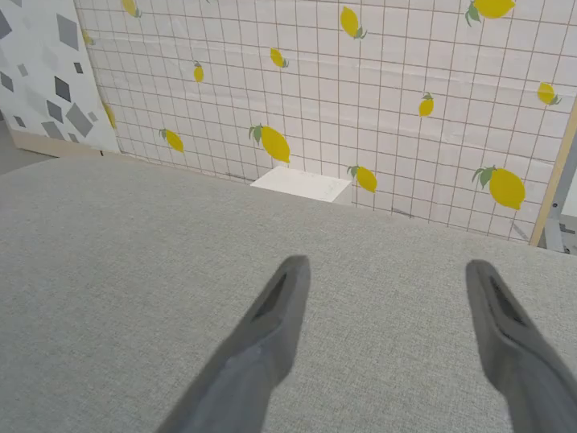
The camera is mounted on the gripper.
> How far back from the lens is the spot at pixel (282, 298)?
9.6 cm
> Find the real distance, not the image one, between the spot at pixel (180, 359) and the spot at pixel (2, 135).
191.5 cm
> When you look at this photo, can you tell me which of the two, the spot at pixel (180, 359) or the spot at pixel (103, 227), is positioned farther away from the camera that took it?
The spot at pixel (103, 227)
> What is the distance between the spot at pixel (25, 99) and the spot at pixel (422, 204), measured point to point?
134.0 cm
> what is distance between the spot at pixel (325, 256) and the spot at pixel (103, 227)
22.7 cm
